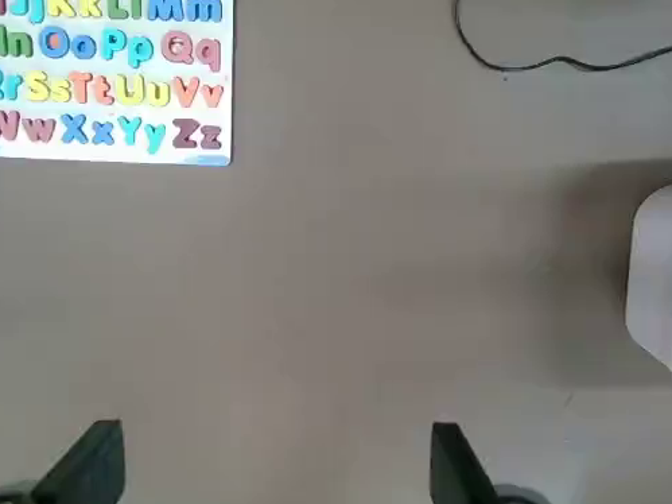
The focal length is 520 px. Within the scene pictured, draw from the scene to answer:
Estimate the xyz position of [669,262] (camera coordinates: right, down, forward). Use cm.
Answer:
(32.5, 1.0, 52.2)

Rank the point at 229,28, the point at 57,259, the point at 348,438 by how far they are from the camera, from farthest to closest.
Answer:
the point at 348,438
the point at 57,259
the point at 229,28

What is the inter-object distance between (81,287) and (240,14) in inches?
14.63

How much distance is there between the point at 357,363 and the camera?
2.128ft

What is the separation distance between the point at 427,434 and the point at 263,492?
0.756 feet

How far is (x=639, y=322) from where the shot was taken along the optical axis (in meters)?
0.592

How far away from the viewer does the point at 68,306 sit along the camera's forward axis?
62.7cm

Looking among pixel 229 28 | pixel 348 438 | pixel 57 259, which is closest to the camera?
pixel 229 28

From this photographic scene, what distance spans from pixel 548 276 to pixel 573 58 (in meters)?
0.245

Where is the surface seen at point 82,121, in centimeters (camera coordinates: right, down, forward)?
(-28.8, -14.8, 58.0)

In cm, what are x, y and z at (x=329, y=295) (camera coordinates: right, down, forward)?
(-0.9, 5.3, 63.1)

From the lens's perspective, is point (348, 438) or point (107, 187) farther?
point (348, 438)

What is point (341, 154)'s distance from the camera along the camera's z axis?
1.963ft

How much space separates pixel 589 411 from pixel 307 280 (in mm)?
392

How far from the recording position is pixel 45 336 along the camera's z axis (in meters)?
0.634

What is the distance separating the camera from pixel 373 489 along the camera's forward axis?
684 millimetres

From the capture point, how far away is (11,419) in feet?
2.151

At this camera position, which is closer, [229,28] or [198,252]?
[229,28]

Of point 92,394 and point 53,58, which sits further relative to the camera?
point 92,394

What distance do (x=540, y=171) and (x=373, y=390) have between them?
0.327m

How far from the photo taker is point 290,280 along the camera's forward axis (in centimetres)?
62.6

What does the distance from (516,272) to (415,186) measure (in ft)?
0.524

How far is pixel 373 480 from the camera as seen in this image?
0.682 m
